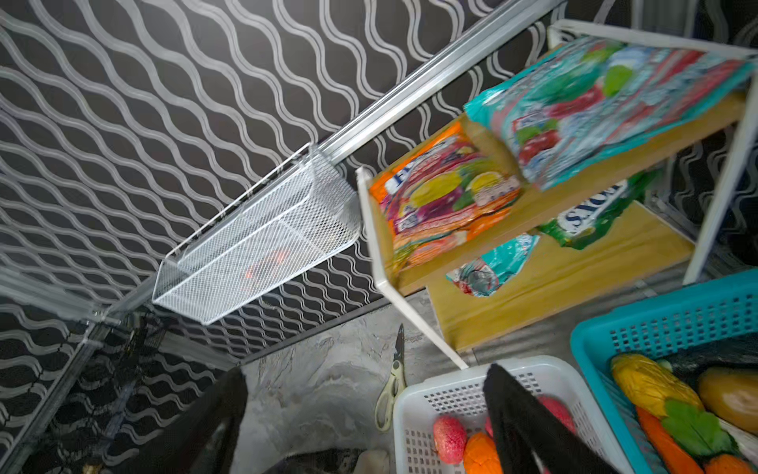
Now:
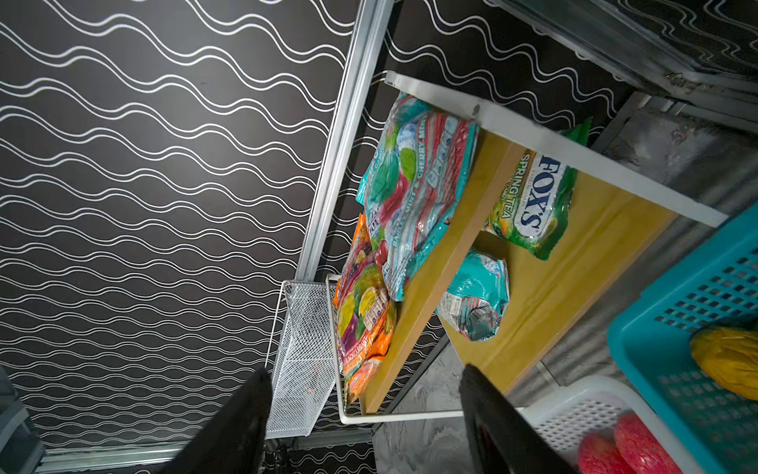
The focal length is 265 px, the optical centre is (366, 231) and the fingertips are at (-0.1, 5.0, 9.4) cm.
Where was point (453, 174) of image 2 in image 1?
[692, 98]
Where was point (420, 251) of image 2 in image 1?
[604, 150]
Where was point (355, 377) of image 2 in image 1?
[425, 245]
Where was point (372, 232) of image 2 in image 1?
[530, 122]
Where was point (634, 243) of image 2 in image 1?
[643, 269]
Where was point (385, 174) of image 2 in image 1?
[565, 83]
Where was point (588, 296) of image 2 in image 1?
[587, 294]
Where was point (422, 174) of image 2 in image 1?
[633, 93]
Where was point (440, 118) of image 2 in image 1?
[695, 52]
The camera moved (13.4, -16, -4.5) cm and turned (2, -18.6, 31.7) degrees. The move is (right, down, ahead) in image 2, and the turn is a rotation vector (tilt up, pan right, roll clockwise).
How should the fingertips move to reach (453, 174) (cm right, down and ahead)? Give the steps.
Match in image 1: (692, 98)
Lens distortion: small
Without the rotation = (692, 98) rotated by (-2, 18.6, -31.7) degrees = (792, -229)
Shift in y = -229 − 174 = -403 px
Pixels from centre = -229 − 231 = -460 px
Depth = (focal length × move down − pixels from centre × move ahead) ÷ shift = (265 × (-16) − (-460) × (-4.5)) ÷ (-403) = (-4240 − 2070) ÷ (-403) = -6310 ÷ (-403) = 15.7 cm
Right of the camera ≈ 5.1 cm
Down from the camera ≈ -3.1 cm
Offset = (right, down, depth) − fingertips = (5.1, -3.1, 15.7) − (-0.1, 5.0, 9.4) = (5.2, -8.1, 6.3) cm
Between the fingers? no
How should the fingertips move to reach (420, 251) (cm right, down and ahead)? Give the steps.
Match in image 1: (604, 150)
Lens distortion: small
Without the rotation = (604, 150) rotated by (-2, 18.6, -31.7) degrees = (688, -57)
Shift in y = -57 − 251 = -308 px
Pixels from centre = -57 − 231 = -288 px
Depth = (focal length × move down − pixels from centre × move ahead) ÷ shift = (265 × (-16) − (-288) × (-4.5)) ÷ (-308) = (-4240 − 1296) ÷ (-308) = -5536 ÷ (-308) = 18.0 cm
Right of the camera = (x − centre x) × depth ÷ focal length = (420 − 366) × 18.0 ÷ 265 = 3.7 cm
Down from the camera = (y − centre y) × depth ÷ focal length = (251 − 231) × 18.0 ÷ 265 = 1.4 cm
Offset = (right, down, depth) − fingertips = (3.7, 1.4, 18.0) − (-0.1, 5.0, 9.4) = (3.8, -3.6, 8.6) cm
Between the fingers? no
